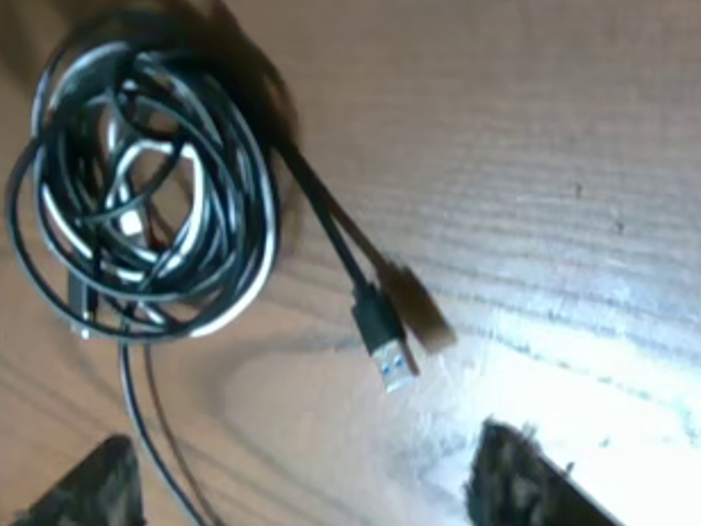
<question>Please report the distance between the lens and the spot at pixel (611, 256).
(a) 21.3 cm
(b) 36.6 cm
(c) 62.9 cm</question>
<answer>a</answer>
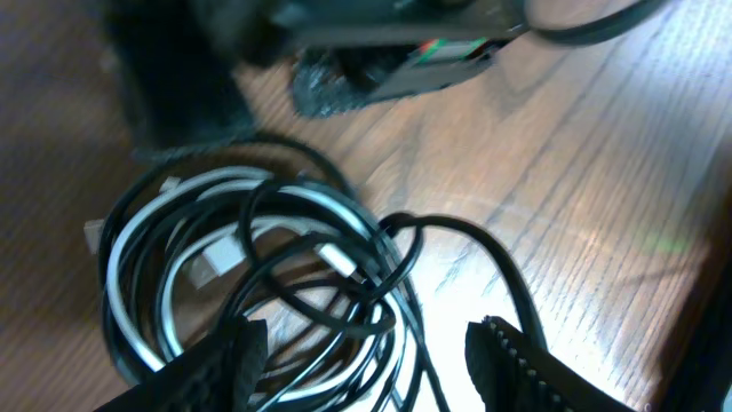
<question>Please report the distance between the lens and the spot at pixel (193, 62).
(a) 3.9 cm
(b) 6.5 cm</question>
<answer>b</answer>
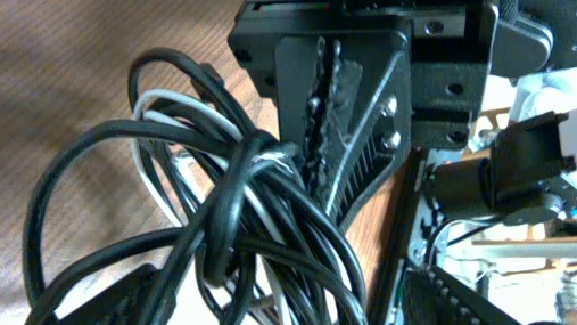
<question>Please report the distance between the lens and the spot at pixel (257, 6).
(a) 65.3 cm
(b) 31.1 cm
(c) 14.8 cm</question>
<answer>c</answer>
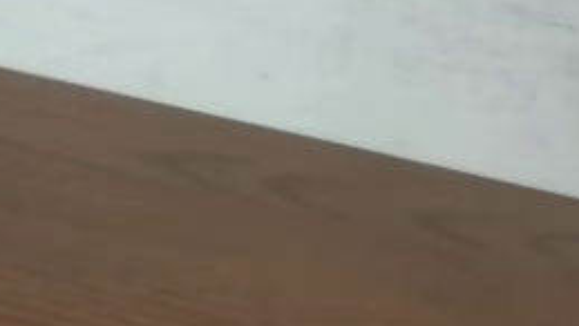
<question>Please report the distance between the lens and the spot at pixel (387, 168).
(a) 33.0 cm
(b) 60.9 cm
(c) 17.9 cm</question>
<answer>b</answer>
